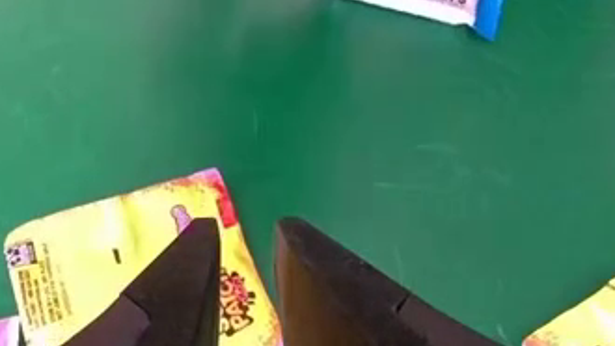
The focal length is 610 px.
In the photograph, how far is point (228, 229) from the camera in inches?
8.81

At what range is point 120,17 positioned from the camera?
27.9cm

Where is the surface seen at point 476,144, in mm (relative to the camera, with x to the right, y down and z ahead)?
(68, -12, 266)

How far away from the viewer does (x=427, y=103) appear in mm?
275

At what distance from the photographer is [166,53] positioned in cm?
27.0

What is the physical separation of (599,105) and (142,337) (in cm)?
27.2

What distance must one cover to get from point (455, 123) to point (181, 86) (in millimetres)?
119

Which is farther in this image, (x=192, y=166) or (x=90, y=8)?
(x=90, y=8)

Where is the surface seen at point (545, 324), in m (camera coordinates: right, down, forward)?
(0.080, 0.052, 0.227)

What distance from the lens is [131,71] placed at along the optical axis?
0.860ft

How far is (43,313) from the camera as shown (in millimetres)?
190

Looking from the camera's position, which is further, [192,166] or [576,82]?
[576,82]

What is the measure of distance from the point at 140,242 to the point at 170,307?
14.9cm

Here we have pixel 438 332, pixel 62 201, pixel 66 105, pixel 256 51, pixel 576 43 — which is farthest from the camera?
pixel 576 43

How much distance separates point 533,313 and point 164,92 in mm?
165

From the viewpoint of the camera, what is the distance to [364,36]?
0.960ft

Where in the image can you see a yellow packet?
(129, 266)

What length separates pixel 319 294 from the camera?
0.080 m
